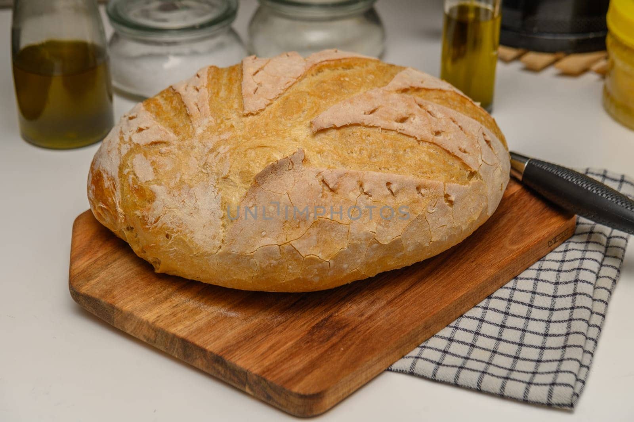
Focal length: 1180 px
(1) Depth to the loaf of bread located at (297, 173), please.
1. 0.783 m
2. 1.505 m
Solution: 1. 0.783 m
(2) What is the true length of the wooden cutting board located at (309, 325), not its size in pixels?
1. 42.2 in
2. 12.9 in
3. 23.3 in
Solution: 2. 12.9 in
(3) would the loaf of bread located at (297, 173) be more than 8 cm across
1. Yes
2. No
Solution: 1. Yes
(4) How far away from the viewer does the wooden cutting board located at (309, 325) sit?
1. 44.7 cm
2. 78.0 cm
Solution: 2. 78.0 cm
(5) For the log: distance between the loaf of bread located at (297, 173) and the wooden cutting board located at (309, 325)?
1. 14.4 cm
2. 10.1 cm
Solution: 2. 10.1 cm
